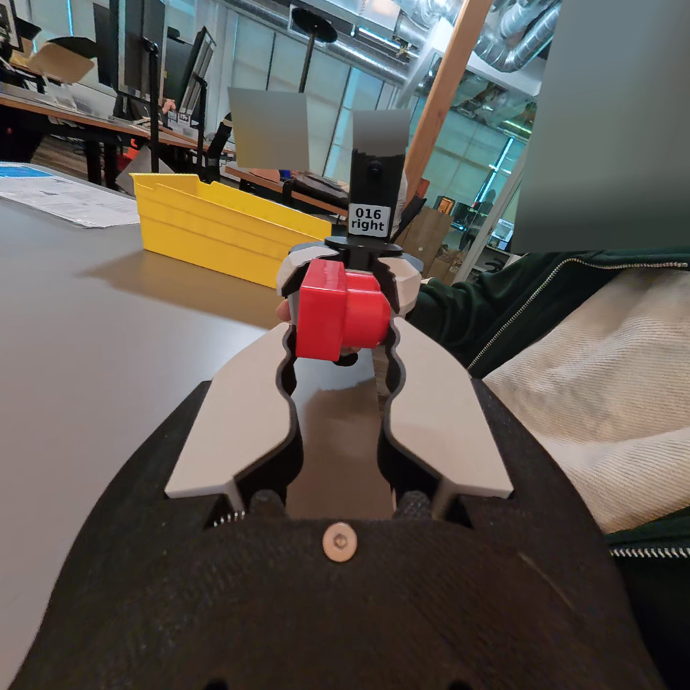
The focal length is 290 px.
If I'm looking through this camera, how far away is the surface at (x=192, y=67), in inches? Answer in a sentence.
Measured from the camera, the surface at (x=192, y=67) is 46.5 in away.

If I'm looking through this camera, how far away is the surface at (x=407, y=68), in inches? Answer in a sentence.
The distance from the camera to the surface at (x=407, y=68) is 192.0 in.

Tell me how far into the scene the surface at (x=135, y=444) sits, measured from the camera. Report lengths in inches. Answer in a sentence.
In camera coordinates, the surface at (x=135, y=444) has a depth of 7.5 in.

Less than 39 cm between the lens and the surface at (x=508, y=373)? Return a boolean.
true

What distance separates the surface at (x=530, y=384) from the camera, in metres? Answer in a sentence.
Seen from the camera, the surface at (x=530, y=384) lies at a depth of 0.269 m.

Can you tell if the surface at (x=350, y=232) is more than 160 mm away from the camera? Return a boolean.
true

